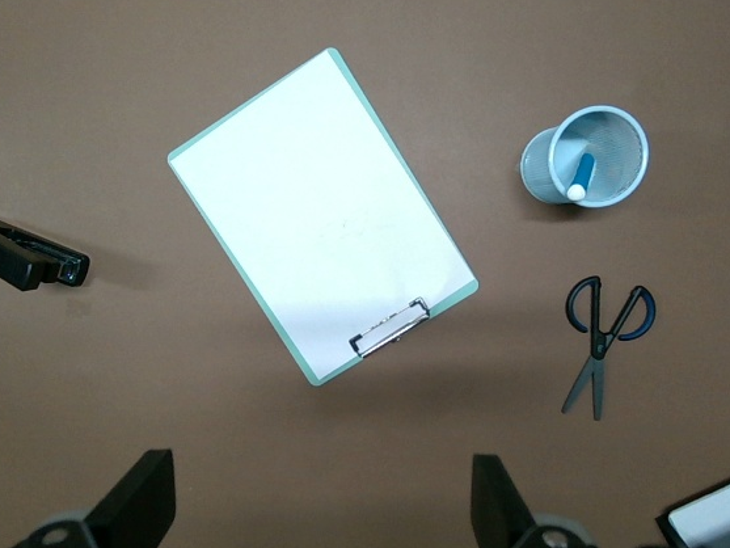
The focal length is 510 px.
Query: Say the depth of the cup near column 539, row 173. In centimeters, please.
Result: 49.5
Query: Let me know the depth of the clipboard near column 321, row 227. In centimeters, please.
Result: 56.3
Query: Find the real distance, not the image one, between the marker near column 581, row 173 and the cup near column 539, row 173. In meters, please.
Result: 0.038
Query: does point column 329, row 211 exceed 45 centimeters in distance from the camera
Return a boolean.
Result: true
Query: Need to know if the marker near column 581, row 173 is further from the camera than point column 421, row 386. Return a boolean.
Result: false
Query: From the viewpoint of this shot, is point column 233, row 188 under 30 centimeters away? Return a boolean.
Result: false
